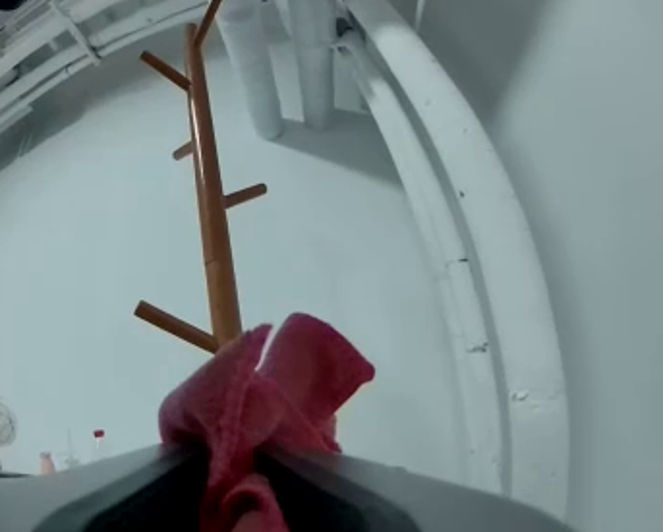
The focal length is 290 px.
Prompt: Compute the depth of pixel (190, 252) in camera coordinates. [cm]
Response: About 73.9 cm.

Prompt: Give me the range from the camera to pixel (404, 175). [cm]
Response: About 60.1 cm.

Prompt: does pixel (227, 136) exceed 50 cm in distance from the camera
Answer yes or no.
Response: Yes.

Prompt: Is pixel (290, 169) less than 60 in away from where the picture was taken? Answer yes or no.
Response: Yes.

